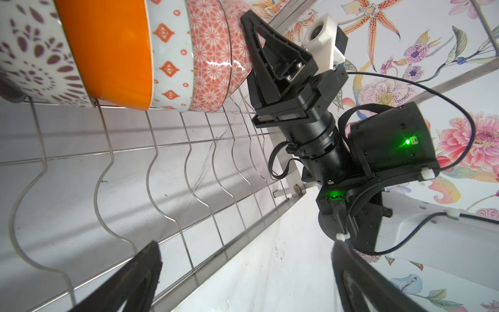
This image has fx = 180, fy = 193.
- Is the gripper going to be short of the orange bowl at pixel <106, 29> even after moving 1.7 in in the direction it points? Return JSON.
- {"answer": true}
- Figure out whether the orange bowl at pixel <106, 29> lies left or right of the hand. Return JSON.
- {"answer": "left"}
